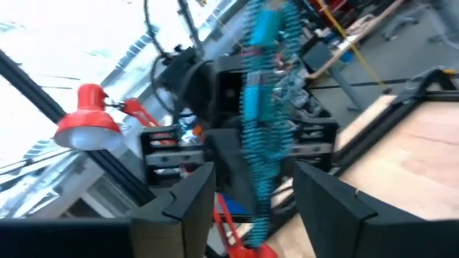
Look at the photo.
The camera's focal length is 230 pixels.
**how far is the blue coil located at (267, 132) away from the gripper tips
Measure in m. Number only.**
0.037

